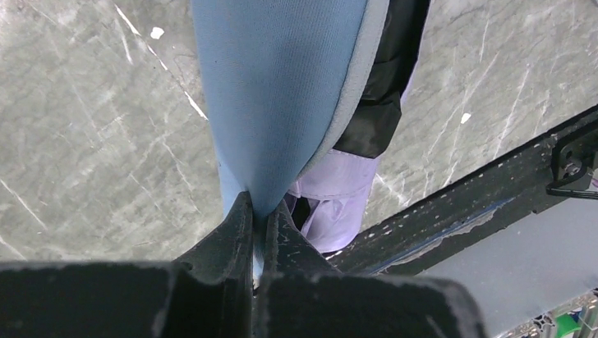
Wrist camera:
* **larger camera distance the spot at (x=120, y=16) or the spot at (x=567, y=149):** The spot at (x=567, y=149).
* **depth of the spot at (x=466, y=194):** 36.9 cm.
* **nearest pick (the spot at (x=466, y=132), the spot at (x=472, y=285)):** The spot at (x=466, y=132).
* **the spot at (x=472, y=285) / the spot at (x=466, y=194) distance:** 20.7 cm.
